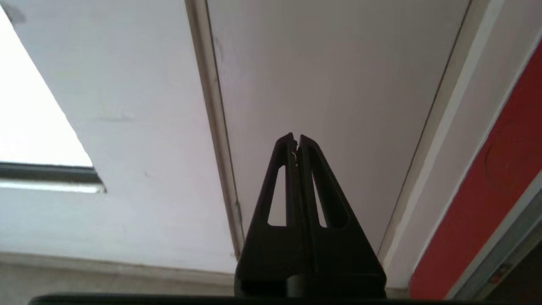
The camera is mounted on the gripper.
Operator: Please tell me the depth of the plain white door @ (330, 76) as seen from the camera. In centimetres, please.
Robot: ~62.3 centimetres
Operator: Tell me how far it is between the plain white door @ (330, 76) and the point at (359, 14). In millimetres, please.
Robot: ~135 millimetres
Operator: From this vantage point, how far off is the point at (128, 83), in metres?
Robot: ~0.654 metres
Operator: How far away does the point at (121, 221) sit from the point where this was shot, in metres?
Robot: ~0.999 metres
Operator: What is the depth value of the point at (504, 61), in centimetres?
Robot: ~52.8 centimetres
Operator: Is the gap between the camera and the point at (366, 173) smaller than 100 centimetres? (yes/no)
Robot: yes
